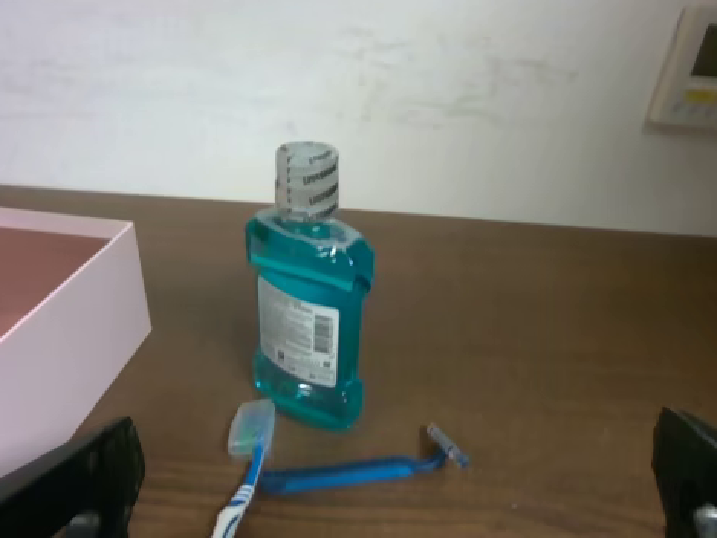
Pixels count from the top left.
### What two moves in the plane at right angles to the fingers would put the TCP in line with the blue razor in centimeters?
About 0.2 cm to the left and 15.7 cm down.

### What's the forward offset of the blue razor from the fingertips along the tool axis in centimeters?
The blue razor: 13.7 cm.

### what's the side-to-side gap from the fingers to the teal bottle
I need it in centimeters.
3.8 cm to the left or so.

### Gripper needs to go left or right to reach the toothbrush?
I'd say left.

